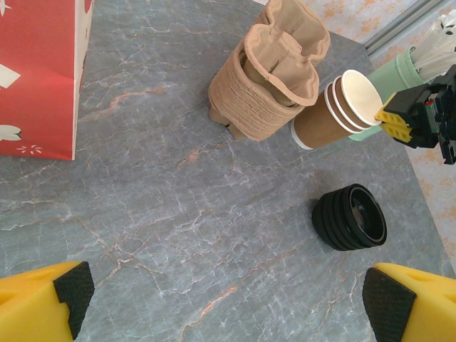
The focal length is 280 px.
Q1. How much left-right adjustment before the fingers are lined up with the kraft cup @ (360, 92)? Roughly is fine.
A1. right by 19 cm

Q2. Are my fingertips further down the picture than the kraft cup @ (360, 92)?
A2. yes

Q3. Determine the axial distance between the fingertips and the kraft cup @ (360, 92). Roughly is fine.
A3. about 34 cm

